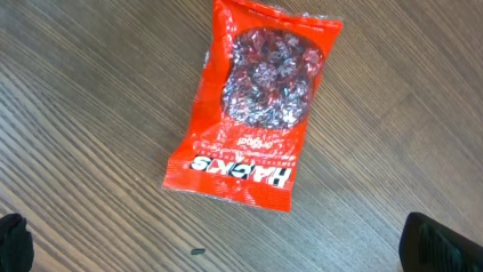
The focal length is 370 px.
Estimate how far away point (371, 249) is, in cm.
36.9
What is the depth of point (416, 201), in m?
0.368
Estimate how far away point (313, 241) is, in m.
0.355
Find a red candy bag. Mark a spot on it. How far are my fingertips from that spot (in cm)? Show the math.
Where the fingertips would meet: pixel (213, 233), depth ≈ 9.5 cm
Red candy bag: pixel (232, 164), depth ≈ 30.0 cm
Ahead = object depth - fingertip depth = 30.0 - 9.5 = 20.5 cm
Right of the fingertips ≈ 1.3 cm
Down from the fingertips ≈ 1.6 cm
Distance = √(ahead² + right² + down²) = √(20.5² + 1.3² + 1.6²) = 20.6 cm
